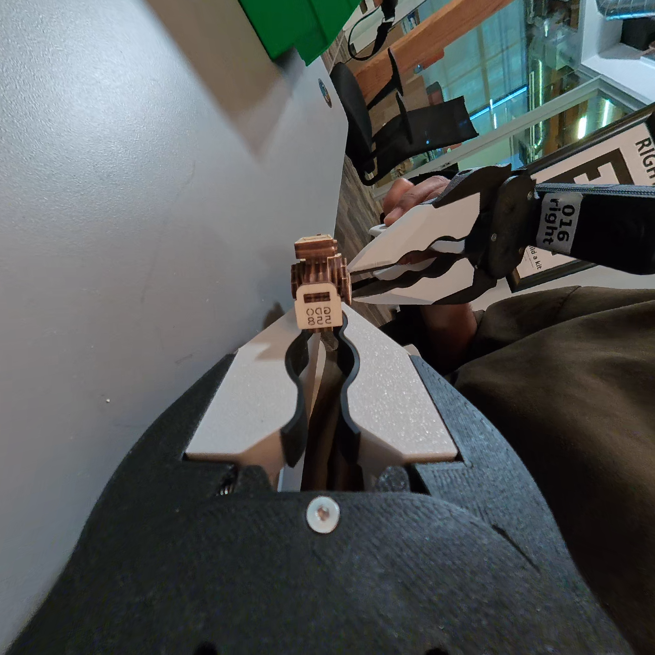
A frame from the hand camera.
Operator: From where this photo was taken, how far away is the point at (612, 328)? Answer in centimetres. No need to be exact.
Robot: Roughly 26 cm from the viewpoint.
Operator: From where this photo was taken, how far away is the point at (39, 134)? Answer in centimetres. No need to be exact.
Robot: Roughly 9 cm from the viewpoint.
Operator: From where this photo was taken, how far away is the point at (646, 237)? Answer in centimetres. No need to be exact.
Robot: Roughly 15 cm from the viewpoint.
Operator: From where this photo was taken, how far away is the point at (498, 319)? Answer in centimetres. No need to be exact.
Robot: Roughly 38 cm from the viewpoint.
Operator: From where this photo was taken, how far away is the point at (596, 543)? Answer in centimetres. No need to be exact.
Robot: Roughly 16 cm from the viewpoint.
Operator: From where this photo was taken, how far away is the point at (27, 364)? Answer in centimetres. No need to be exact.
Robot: Roughly 7 cm from the viewpoint.
